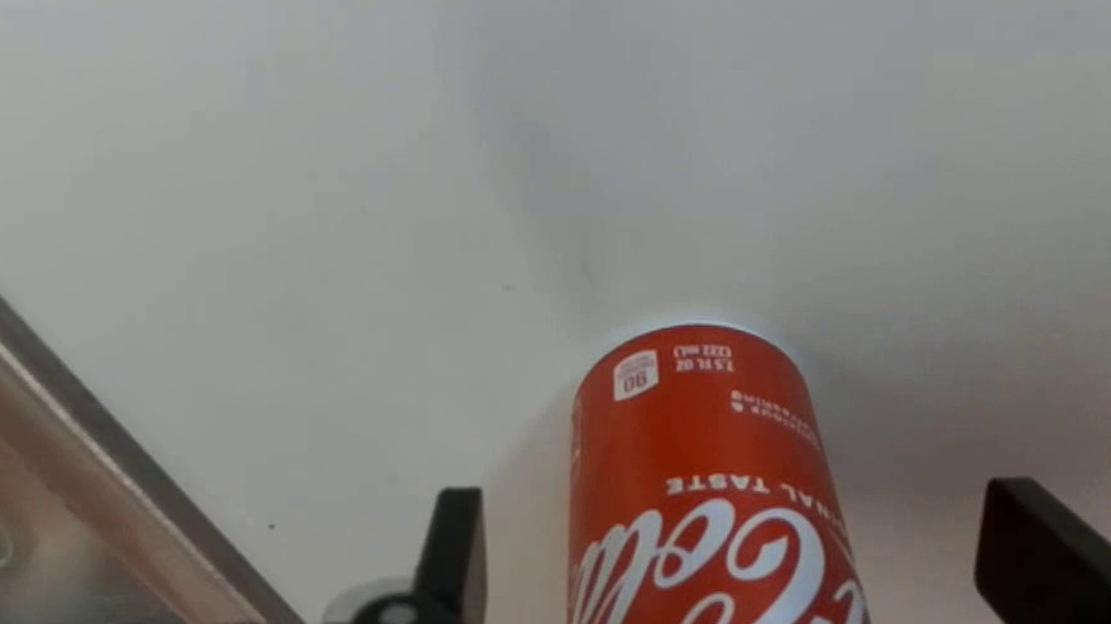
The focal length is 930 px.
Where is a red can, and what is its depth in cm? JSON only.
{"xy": [716, 596], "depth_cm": 15.8}
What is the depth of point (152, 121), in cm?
18.0
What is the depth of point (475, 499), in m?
0.151
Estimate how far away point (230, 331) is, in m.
0.217
